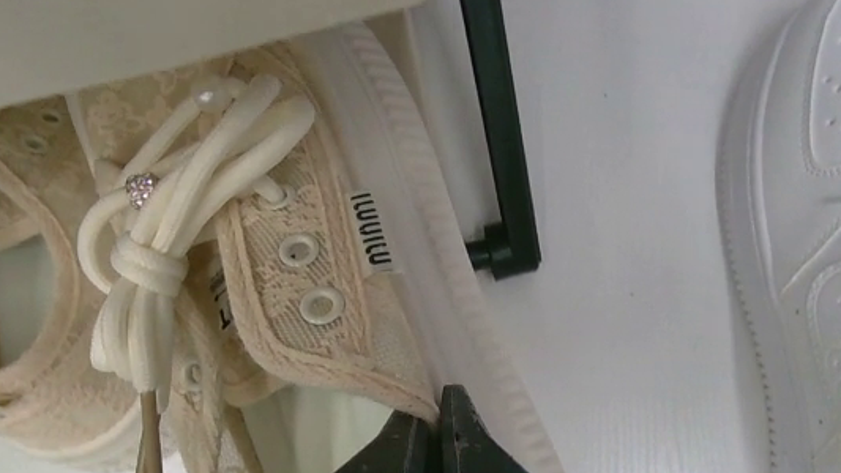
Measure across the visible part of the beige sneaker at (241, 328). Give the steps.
Actual size ~ 8.2 cm
Edge pixels: (122, 376), (462, 240)
Size in the image = sqrt((462 - 122)**2 + (376 - 240)**2) = 366 px
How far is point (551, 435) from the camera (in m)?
0.28
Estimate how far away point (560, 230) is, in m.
0.29
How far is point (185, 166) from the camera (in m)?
0.11
